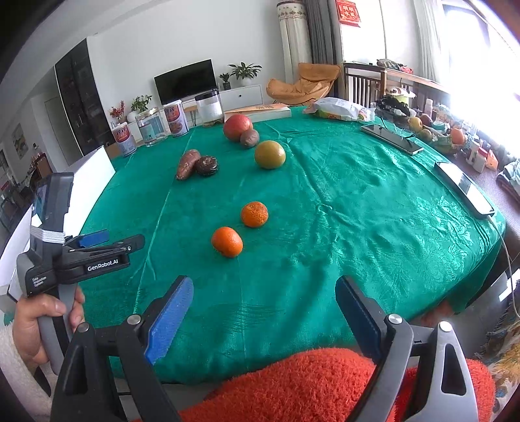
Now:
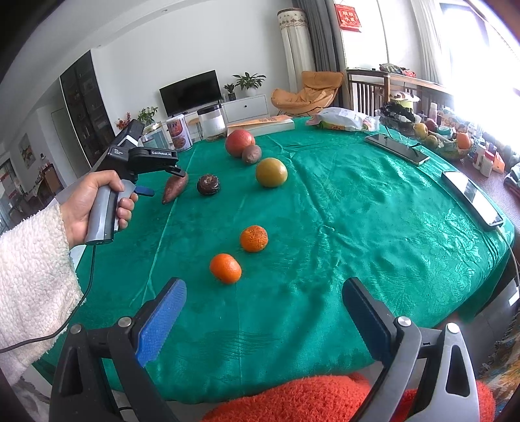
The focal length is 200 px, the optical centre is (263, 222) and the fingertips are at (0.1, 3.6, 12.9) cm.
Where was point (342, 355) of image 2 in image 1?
[344, 325]
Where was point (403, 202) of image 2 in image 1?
[397, 186]
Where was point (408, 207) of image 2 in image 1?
[402, 191]
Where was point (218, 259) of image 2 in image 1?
[220, 232]
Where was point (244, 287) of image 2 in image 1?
[246, 260]
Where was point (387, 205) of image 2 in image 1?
[382, 189]
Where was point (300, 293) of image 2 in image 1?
[301, 266]
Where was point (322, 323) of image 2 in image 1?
[324, 294]
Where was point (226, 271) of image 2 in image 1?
[229, 244]
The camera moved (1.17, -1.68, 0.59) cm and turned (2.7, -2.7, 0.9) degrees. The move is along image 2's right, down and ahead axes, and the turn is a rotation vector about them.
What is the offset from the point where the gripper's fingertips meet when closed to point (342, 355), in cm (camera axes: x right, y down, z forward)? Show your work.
In image 1: (344, 325)
Lens distortion: too large to triangulate
Depth ≈ 12.8 cm
Right of the camera ≈ 6.5 cm
Down from the camera ≈ 10.9 cm
Offset = (right, down, depth) - fingertips = (6.5, 10.9, 12.8) - (0.1, 3.6, 12.9) = (6.4, 7.3, -0.1) cm
Would closing now pinch that exact spot? no
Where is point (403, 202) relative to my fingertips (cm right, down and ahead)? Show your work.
In image 1: (397, 186)
Lens distortion: too large to triangulate
Depth ≈ 24.2 cm
Right of the camera ≈ 20.8 cm
Down from the camera ≈ -3.1 cm
Offset = (right, down, depth) - fingertips = (20.8, -3.1, 24.2) - (0.1, 3.6, 12.9) = (20.7, -6.7, 11.3) cm
Would closing now pinch that exact spot? no
